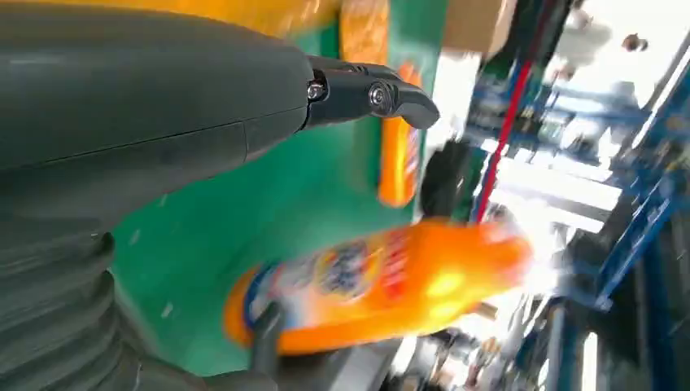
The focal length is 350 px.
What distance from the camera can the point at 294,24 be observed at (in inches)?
15.67
